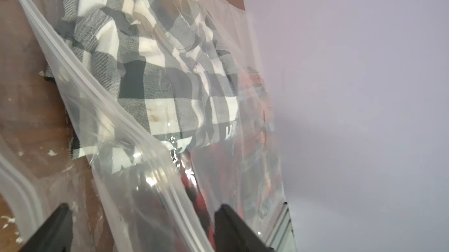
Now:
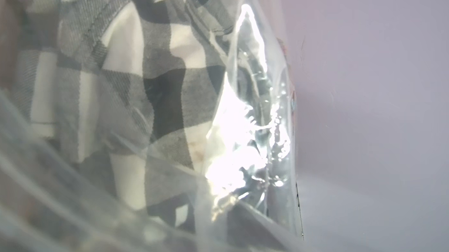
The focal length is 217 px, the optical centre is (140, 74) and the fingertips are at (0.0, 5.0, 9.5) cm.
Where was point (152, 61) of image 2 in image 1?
[125, 55]
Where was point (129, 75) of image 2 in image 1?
[108, 54]
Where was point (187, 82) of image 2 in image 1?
[148, 71]
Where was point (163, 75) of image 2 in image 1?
[129, 62]
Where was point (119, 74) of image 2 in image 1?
[102, 53]
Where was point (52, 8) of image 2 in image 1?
[73, 19]
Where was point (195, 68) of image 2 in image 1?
[155, 65]
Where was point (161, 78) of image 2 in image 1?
[128, 63]
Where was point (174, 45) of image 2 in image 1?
[141, 49]
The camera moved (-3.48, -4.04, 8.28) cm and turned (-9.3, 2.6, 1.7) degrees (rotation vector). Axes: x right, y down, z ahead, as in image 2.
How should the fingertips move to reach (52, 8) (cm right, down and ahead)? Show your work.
Match in image 1: (73, 19)
Lens distortion: small, but non-square pixels can throw off triangulation
Depth by eye ≈ 10.3 cm
Right of the camera ≈ -4.2 cm
Down from the camera ≈ -2.9 cm
Offset = (right, down, depth) - fingertips = (-4.2, -2.9, 10.3) - (0.0, 5.0, 9.5) = (-4.2, -7.9, 0.8) cm
Between the fingers? no
